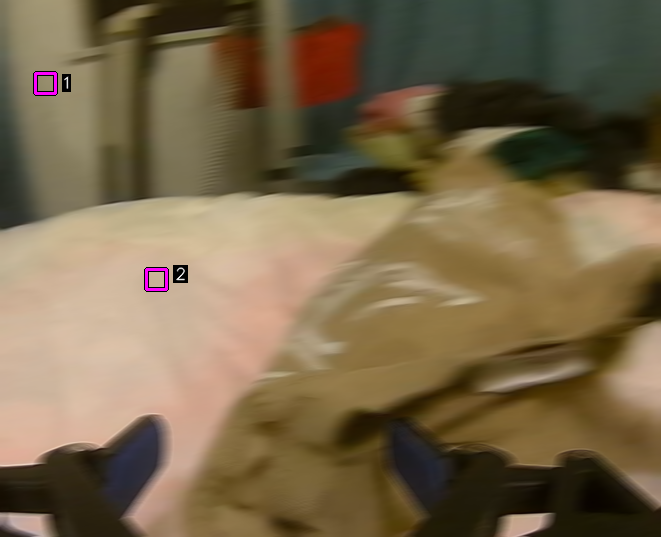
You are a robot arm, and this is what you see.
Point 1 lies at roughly 1.36 m from the camera.
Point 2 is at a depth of 0.35 m.
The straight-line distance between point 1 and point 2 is 1.47 m.
